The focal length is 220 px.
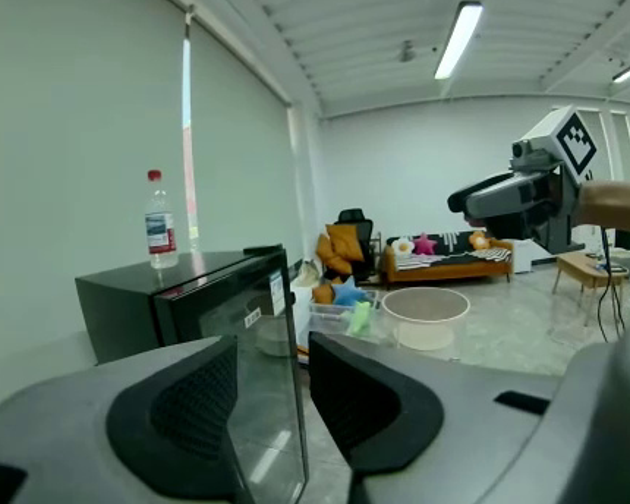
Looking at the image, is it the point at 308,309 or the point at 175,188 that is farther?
the point at 308,309

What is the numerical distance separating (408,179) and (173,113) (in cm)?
323.7

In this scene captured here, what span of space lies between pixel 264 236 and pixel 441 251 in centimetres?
273.9

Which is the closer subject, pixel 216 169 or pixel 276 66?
pixel 216 169

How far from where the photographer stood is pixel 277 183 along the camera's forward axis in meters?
2.11

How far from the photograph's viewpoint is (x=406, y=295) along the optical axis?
185.4 centimetres

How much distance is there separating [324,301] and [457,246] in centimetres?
232.8

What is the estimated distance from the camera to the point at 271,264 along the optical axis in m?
0.53

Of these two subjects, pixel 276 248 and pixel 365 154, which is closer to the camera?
pixel 276 248

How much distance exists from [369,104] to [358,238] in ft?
6.98

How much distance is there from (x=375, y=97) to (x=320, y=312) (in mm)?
3214

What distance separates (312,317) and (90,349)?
1756 millimetres

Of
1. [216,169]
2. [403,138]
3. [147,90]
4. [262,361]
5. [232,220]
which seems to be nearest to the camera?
[262,361]

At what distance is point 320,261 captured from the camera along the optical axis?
274.0cm

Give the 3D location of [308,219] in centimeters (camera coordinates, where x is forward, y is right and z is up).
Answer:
(275.3, -7.6, 41.0)

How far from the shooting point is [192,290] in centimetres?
28.3

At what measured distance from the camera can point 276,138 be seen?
2.12 meters

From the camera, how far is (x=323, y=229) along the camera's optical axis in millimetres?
3004

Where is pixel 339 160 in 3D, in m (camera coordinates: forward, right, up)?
(3.413, 0.423, 1.458)

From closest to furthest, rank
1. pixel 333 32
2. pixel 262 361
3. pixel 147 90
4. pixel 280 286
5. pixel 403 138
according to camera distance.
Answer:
1. pixel 262 361
2. pixel 280 286
3. pixel 147 90
4. pixel 333 32
5. pixel 403 138

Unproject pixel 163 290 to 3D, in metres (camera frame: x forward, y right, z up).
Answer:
(0.275, -0.217, -0.062)

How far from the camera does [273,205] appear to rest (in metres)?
2.00

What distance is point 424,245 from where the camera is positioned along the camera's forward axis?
3.27 metres
